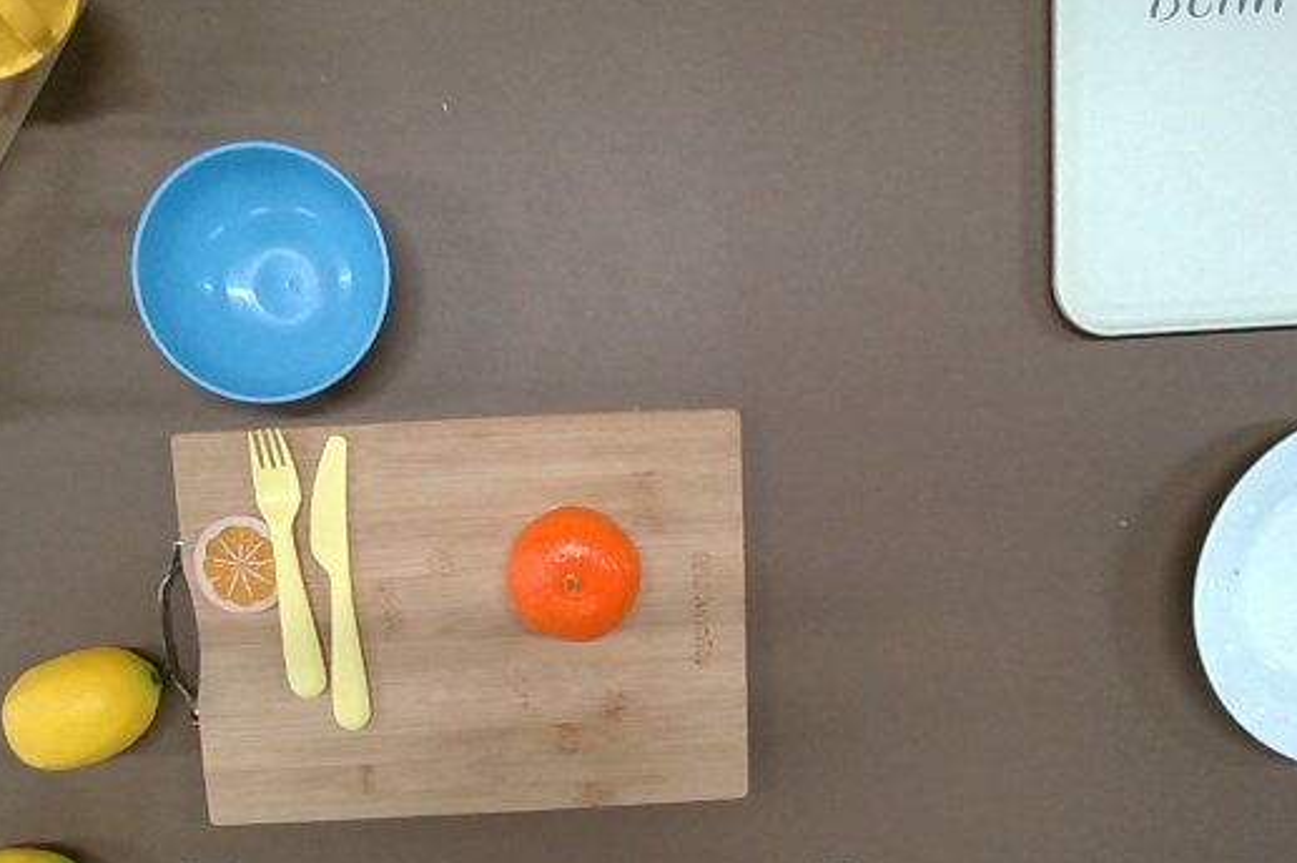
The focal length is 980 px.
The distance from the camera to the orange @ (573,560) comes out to 517 mm.
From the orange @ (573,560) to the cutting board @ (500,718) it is 127 mm.
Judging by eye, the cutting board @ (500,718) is 584 mm from the camera.
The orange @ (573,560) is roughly 72 mm across.
